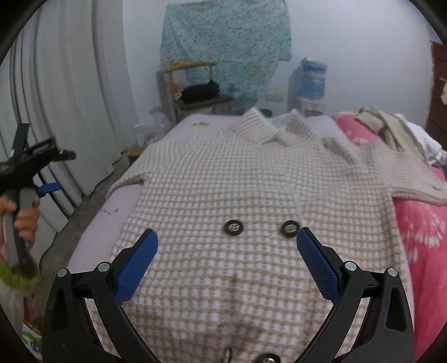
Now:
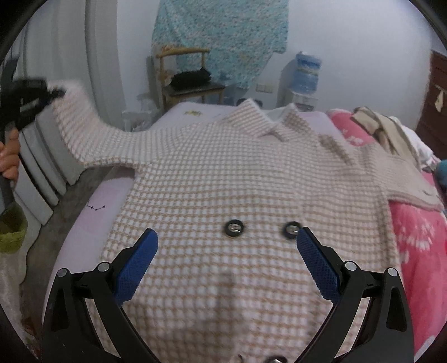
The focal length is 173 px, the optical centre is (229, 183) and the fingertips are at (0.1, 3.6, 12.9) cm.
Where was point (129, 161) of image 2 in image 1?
[139, 169]
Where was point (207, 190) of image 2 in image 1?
[210, 193]
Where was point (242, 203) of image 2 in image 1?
[242, 205]
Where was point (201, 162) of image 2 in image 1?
[205, 167]
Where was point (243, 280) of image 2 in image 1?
[239, 275]
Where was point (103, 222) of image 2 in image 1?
[114, 225]
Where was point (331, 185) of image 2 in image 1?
[333, 185]
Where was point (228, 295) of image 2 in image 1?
[224, 289]
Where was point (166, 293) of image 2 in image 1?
[167, 289]
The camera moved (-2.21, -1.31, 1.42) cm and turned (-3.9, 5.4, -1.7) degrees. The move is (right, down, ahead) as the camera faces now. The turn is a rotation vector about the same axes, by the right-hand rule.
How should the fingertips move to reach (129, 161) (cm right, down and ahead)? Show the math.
Match in image 1: (139, 169)
Lens distortion: too large to triangulate
Depth by eye ~ 27.6 cm
Right of the camera ~ -18.2 cm
Down from the camera ~ -4.2 cm
From the fingertips = (right, down, depth) - fingertips = (-18.2, -4.2, 27.6) - (0.1, 3.6, 12.9) = (-18.3, -7.8, 14.7) cm
Between the fingers? no
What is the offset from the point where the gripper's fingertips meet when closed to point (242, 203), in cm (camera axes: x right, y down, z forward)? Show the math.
Match in image 1: (242, 205)
Lens distortion: small
Corrected for the turn = (242, 205) rotated by (3.9, -5.4, 1.7) degrees = (225, 193)
Shift in x = 225 - 242 = -17 px
Pixels from centre = 225 - 229 = -4 px
Depth = (focal length * move right - pixels from centre * move ahead) / shift = (173 * (-2.21) - (-4) * 1.42) / (-17) = (-382.33 - (-5.68)) / (-17) = -376.65 / (-17) = 22.2 cm
Right of the camera = (x - centre x) * depth / focal length = (242 - 229) * 22.2 / 173 = 1.7 cm
Down from the camera = (y - centre y) * depth / focal length = (203 - 183) * 22.2 / 173 = 2.6 cm
From the fingertips = (right, down, depth) - fingertips = (1.7, 2.6, 22.2) - (0.1, 3.6, 12.9) = (1.6, -1.0, 9.3) cm
Between the fingers? no
